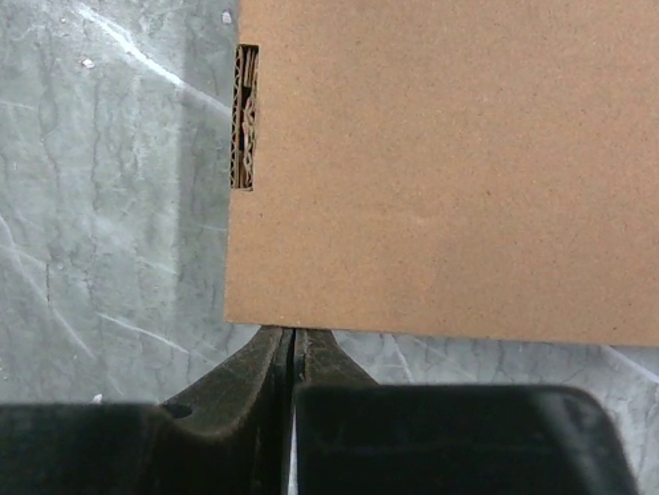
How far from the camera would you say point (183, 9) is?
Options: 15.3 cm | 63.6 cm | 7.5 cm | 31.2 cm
15.3 cm
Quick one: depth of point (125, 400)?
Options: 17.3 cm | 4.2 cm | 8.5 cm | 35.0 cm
17.3 cm
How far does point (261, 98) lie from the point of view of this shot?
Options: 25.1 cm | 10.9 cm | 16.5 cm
10.9 cm
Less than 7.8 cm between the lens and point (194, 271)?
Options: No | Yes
No
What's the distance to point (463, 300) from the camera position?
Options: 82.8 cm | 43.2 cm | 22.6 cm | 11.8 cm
11.8 cm
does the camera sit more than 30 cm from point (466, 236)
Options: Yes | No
No
